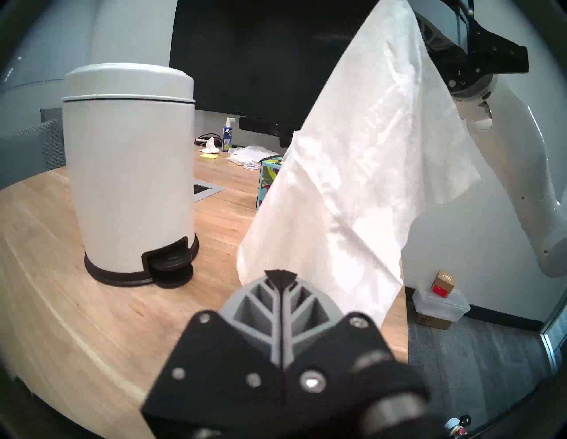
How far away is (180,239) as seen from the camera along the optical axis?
301 millimetres

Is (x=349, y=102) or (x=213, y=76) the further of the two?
(x=213, y=76)

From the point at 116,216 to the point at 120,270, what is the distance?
82mm

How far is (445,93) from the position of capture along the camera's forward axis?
0.101 meters

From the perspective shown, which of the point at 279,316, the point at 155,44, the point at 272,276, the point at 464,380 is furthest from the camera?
the point at 155,44

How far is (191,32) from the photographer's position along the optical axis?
1.097 metres

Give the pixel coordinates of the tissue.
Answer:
[352, 168]

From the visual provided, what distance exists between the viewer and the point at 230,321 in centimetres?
7.7

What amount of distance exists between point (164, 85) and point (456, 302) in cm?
164.2

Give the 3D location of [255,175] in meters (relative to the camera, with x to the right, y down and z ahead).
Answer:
(-0.104, -0.170, 0.855)

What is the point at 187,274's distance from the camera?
0.983 feet

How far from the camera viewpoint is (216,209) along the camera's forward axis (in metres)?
0.524

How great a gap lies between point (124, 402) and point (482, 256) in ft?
5.613

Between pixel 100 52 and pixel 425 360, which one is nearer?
pixel 425 360

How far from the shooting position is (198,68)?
117.1 centimetres

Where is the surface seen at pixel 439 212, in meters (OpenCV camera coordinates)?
(0.905, -0.032, 1.151)

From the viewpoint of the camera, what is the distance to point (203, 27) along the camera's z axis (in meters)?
1.065

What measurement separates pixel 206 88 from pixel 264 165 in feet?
3.453
